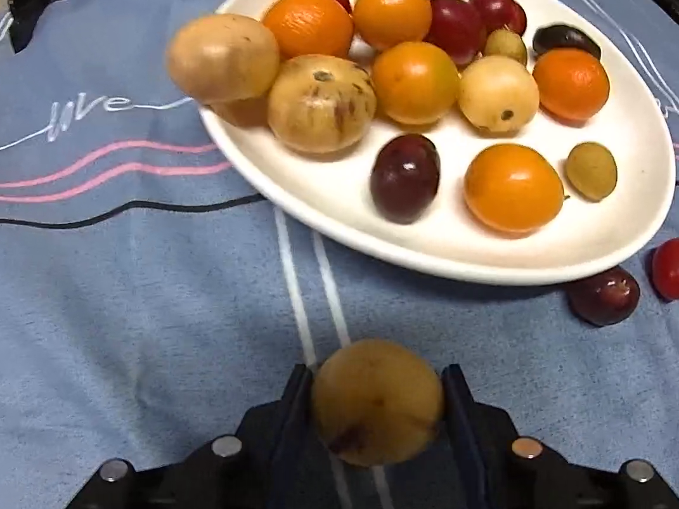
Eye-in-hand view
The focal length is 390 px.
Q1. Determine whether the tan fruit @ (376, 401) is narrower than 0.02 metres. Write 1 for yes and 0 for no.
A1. 0

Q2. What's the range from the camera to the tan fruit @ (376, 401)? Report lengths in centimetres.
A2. The depth of the tan fruit @ (376, 401) is 10.1 centimetres.

